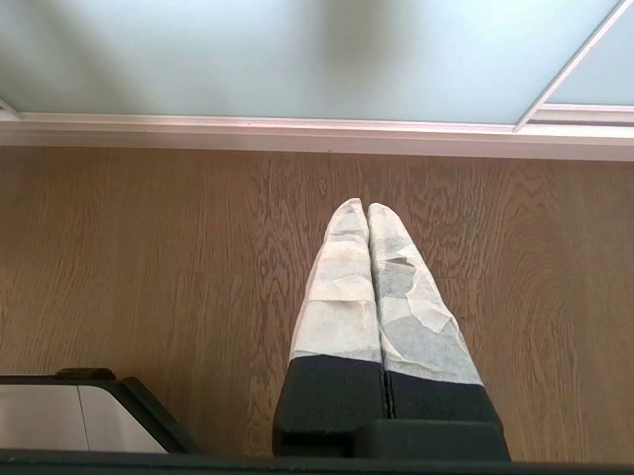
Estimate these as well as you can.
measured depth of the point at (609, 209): 761 mm
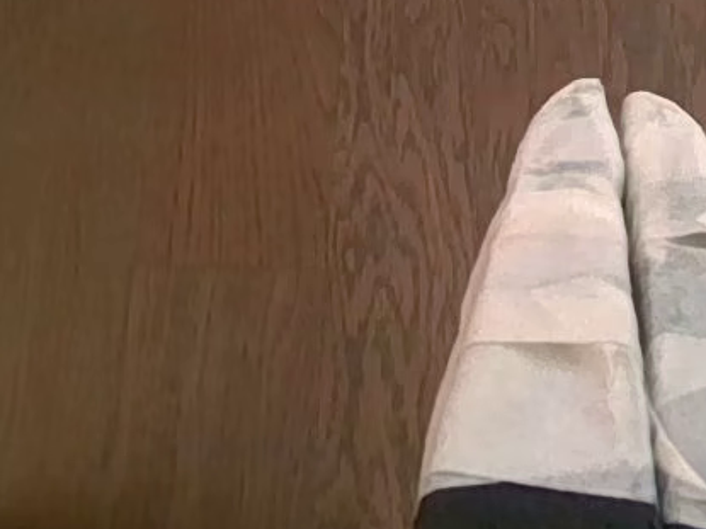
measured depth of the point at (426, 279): 728 mm
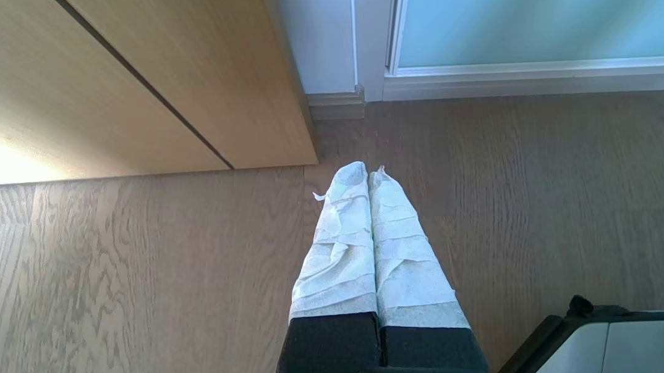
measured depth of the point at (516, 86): 754 mm
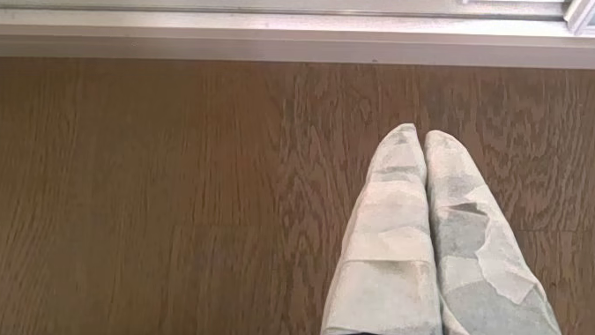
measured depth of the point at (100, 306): 733 mm
